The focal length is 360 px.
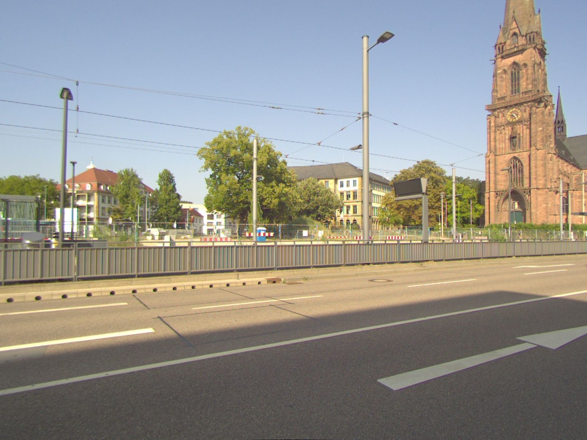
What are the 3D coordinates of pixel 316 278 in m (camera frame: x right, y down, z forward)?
(0.73, 1.77, 11.40)

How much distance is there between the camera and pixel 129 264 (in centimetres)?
970

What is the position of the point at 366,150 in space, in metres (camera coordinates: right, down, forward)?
(2.87, -2.64, 14.28)

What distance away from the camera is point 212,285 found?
10.1 meters

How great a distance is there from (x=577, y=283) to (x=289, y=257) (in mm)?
8032

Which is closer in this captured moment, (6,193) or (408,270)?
(408,270)

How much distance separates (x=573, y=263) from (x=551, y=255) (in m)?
5.08

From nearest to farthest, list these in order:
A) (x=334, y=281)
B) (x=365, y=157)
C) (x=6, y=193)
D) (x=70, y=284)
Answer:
(x=70, y=284)
(x=334, y=281)
(x=365, y=157)
(x=6, y=193)

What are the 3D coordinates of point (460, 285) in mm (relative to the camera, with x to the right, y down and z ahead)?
(4300, 1611, 9273)

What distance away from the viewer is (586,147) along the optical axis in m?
24.5

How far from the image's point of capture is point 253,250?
1164 centimetres

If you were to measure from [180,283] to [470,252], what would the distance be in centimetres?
1388

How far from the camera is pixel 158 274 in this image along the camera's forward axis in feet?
32.7

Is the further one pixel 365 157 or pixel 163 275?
pixel 365 157

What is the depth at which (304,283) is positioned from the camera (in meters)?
10.0

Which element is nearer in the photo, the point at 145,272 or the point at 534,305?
the point at 534,305

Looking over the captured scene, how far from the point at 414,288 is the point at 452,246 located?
29.9 ft

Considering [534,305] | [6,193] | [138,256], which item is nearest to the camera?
[534,305]

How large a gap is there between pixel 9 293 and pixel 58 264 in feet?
3.86

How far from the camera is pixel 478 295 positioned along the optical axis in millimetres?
7672

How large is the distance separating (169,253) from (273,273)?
3.27m

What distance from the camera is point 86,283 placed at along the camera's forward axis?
904cm

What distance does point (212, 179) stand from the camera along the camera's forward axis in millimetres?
67922
